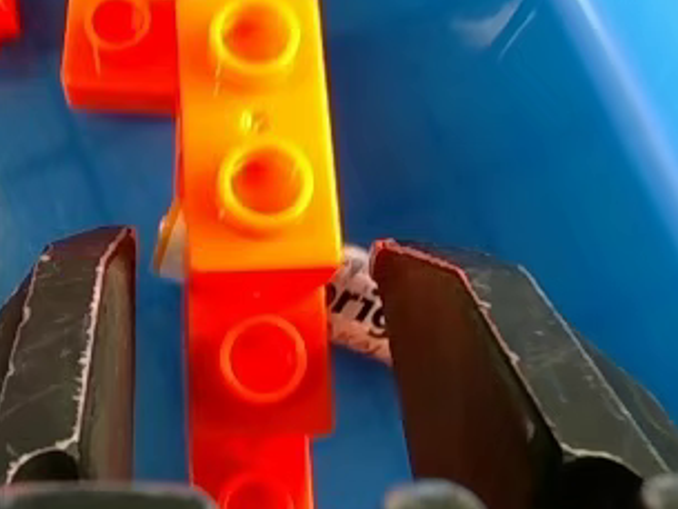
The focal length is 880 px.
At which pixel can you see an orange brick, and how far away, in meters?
(256, 156), 0.093 meters

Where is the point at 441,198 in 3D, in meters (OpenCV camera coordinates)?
(0.014, -0.008, 0.128)

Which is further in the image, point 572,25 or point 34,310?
point 572,25

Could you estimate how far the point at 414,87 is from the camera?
0.429 feet

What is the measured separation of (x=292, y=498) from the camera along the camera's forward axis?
0.10 metres

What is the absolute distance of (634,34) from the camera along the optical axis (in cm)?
12.1

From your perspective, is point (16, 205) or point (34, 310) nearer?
point (34, 310)

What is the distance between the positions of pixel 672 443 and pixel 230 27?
62 millimetres

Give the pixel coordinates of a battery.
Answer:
(354, 310)

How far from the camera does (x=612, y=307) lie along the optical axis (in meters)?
0.12

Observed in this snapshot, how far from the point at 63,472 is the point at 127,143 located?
7.1cm

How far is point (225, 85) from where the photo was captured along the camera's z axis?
98 millimetres

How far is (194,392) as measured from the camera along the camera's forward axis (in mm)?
103

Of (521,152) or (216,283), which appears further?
(521,152)

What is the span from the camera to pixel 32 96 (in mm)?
126

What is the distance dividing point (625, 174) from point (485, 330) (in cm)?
5.2

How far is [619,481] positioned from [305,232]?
38 mm

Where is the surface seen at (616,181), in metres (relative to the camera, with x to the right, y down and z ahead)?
(0.037, -0.010, 0.128)

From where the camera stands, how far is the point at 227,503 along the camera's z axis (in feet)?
0.32
